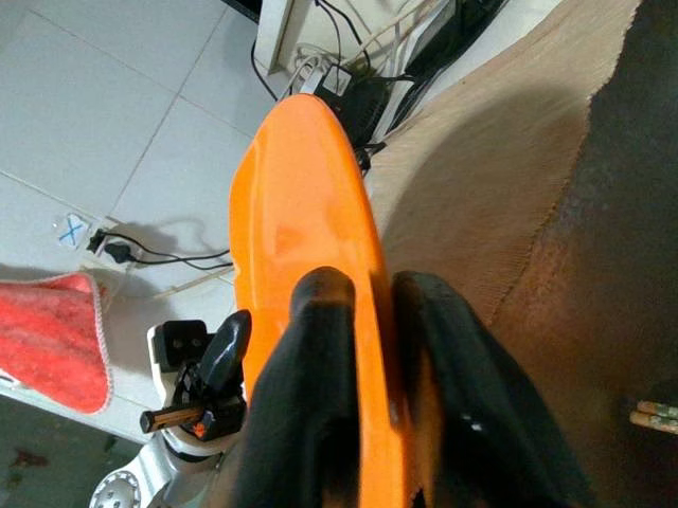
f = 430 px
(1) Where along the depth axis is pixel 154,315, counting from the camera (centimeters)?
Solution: About 82.7 centimetres
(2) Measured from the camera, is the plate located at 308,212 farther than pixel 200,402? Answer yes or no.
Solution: No
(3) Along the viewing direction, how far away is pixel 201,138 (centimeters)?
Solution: About 84.6 centimetres
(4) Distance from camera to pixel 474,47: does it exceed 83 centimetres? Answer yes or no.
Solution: No
